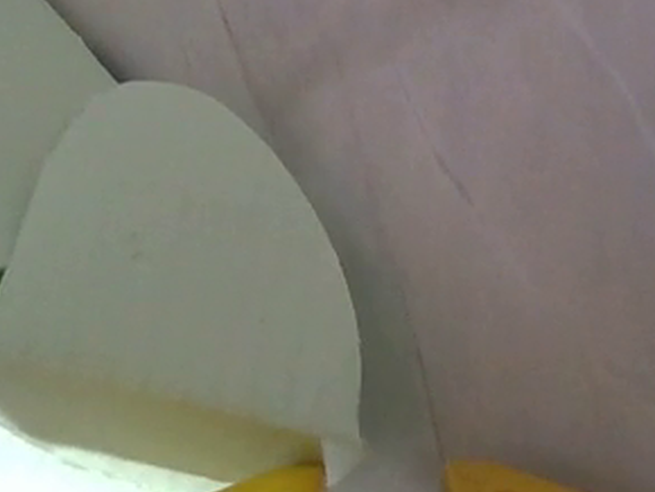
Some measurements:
In camera coordinates, the point at (263,405) has a depth of ninety-one millimetres.
The point at (98,231) has a depth from the camera of ninety-one millimetres.
From where the picture was taken, the point at (547,310) is about eighty-eight millimetres away.
